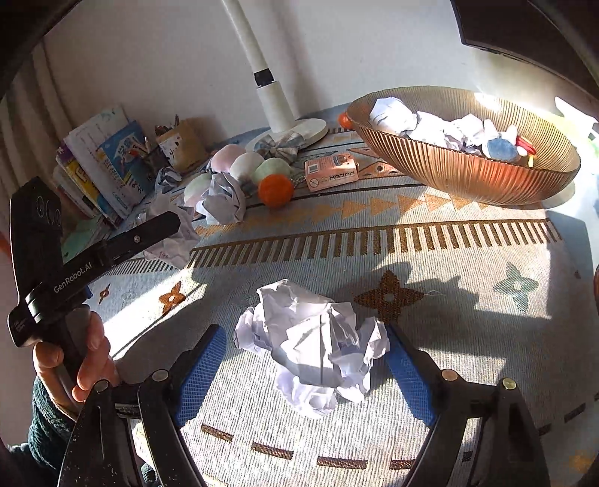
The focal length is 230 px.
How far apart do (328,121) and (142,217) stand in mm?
381

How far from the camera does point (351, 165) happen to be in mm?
223

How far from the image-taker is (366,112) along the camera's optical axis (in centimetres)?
23.2

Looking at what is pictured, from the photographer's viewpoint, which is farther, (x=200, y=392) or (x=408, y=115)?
(x=408, y=115)

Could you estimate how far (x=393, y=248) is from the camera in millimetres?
167

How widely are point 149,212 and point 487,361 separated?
10.57 inches

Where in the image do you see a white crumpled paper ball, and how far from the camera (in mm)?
[315, 345], 92 mm

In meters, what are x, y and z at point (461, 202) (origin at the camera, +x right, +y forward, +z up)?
(0.148, 0.173, 0.059)

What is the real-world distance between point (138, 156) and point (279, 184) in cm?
52.3

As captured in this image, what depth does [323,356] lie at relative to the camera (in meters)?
0.091

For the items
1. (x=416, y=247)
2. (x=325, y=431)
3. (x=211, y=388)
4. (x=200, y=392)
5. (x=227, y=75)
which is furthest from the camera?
(x=227, y=75)

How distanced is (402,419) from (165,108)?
28.15 inches

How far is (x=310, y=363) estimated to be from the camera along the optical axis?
0.300 feet

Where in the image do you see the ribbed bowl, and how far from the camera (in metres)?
(468, 176), 0.115 metres

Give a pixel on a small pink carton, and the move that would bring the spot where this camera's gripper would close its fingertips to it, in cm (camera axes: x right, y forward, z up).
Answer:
[331,172], offset (3.0, 9.9, 13.4)

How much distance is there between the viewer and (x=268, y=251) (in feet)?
0.676

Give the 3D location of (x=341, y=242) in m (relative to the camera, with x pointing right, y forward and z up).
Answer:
(0.032, 0.187, 0.019)

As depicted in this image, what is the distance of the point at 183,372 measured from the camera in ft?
0.242

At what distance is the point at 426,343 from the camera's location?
0.382 ft

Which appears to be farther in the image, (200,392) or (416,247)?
(416,247)
